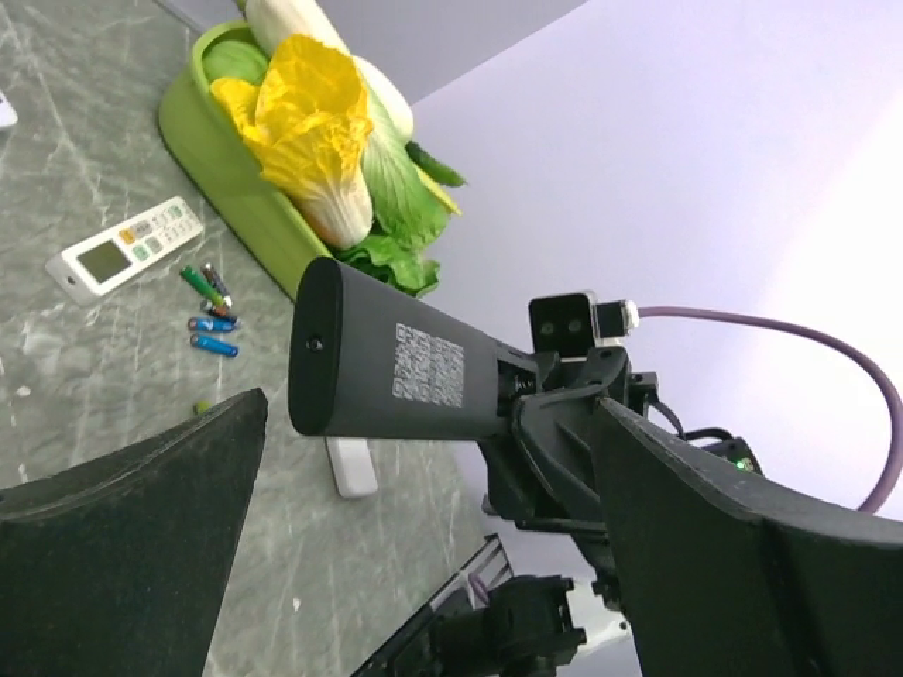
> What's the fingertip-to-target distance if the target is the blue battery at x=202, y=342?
~35.3 centimeters
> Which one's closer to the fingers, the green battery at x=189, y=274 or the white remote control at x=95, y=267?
the white remote control
